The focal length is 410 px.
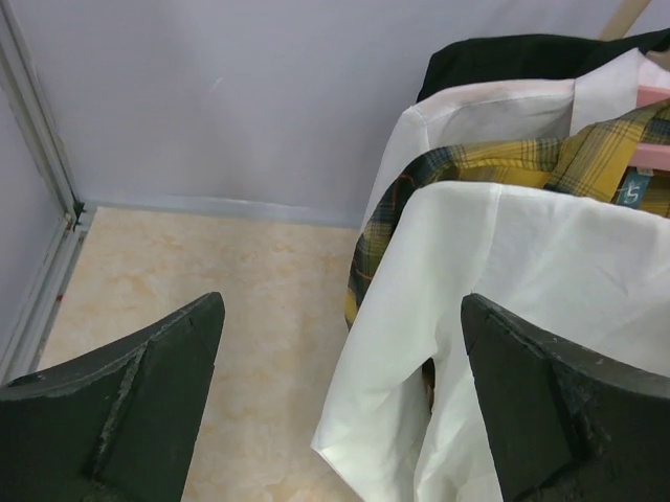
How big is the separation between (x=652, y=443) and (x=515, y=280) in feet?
0.737

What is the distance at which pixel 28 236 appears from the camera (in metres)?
0.629

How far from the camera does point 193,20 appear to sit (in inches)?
21.05

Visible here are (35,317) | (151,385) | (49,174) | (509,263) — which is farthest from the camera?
(49,174)

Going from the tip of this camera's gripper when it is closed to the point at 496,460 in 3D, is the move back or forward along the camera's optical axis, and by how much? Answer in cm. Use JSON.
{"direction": "back", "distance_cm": 3.3}

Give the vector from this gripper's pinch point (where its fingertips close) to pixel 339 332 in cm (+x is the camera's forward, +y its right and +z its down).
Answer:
(52.4, -0.2, 11.3)

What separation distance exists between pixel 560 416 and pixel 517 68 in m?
0.397

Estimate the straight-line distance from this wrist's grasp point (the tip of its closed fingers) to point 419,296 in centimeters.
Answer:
17.8

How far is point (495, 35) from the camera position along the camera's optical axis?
0.572m

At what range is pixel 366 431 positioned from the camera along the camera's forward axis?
0.408 meters

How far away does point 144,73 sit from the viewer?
0.583 metres

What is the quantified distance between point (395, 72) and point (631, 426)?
0.624 m

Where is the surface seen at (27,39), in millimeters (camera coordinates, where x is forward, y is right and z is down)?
(533, -411, -280)

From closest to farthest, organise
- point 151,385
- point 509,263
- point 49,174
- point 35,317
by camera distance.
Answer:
point 151,385, point 509,263, point 35,317, point 49,174

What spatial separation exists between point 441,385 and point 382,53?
469mm

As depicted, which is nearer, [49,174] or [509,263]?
[509,263]

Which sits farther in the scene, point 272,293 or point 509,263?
point 272,293

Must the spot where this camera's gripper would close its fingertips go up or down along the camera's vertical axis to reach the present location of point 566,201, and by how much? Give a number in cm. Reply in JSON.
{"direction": "up", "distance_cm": 4.9}

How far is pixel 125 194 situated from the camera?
74.3 cm

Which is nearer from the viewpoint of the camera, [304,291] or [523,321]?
[523,321]

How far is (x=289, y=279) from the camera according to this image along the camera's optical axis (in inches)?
28.12

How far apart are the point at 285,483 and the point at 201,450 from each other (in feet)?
0.382

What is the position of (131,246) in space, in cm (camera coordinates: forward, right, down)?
(68.5, -35.2, -0.9)

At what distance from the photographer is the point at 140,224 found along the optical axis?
71.7 cm

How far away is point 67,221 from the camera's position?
713mm

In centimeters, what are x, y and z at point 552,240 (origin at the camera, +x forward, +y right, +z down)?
(24.9, 13.0, -0.7)

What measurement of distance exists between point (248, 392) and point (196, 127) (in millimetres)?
422
